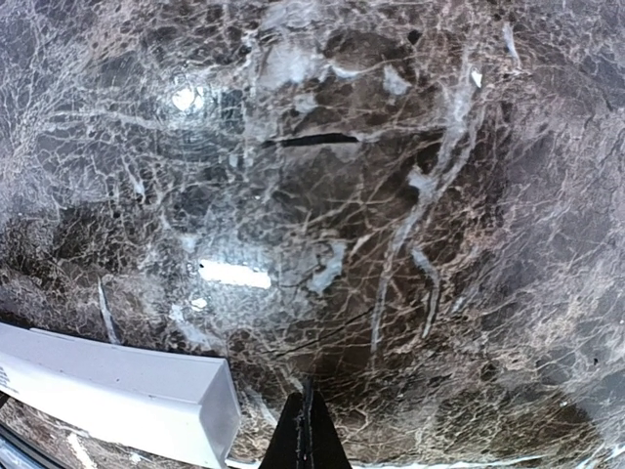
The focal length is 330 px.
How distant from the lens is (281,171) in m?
0.076

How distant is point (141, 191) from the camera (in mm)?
84

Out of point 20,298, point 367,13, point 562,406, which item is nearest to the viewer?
point 367,13

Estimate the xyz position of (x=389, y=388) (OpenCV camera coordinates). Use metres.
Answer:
(0.026, 0.046, 0.091)

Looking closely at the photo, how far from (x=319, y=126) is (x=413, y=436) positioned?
102 millimetres

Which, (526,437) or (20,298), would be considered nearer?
(526,437)

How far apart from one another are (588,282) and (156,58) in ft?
0.436

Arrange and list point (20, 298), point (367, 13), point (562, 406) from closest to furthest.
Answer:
point (367, 13) < point (562, 406) < point (20, 298)

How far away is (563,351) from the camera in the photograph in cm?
7.8

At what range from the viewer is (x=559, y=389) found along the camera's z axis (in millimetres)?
82

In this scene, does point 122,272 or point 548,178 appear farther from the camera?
point 122,272

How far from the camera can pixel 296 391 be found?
9.7 cm

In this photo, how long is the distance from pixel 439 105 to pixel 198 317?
85mm

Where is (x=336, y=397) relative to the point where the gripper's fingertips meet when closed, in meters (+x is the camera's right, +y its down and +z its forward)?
(0.010, -0.002, 0.001)

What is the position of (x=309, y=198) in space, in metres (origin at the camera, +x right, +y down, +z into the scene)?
(0.001, -0.008, 0.077)

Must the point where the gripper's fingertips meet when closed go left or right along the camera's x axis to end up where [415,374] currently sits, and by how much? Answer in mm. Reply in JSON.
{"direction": "right", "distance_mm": 32}

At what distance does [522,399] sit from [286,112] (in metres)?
0.113

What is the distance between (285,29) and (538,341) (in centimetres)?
10.8

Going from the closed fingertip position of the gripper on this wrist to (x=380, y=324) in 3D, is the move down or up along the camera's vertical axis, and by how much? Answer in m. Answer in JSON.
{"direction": "up", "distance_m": 0.028}

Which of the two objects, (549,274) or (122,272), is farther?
(122,272)

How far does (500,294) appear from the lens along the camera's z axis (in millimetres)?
77

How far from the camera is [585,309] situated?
0.240 ft

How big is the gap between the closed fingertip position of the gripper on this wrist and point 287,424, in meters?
0.022

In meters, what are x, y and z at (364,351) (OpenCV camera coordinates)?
(0.017, 0.032, 0.088)

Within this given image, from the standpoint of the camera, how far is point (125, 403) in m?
0.079

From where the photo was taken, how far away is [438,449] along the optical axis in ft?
0.319

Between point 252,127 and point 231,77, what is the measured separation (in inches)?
0.52
